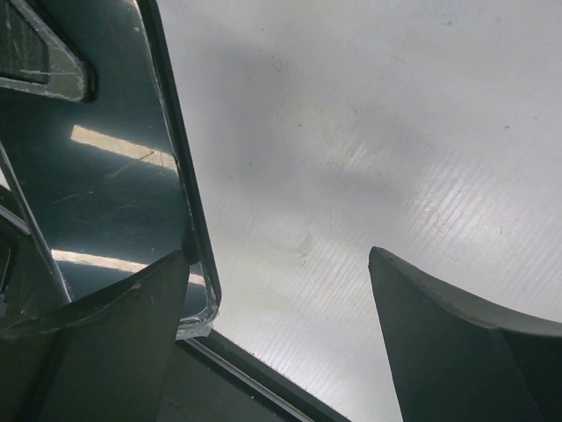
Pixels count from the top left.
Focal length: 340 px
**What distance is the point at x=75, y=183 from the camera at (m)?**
0.139 metres.

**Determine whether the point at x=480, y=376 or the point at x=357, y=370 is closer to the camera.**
The point at x=480, y=376.

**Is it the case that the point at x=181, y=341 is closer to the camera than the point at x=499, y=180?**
No.

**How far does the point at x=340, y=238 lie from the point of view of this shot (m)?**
0.272 metres.

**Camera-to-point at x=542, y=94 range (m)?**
0.217 metres.

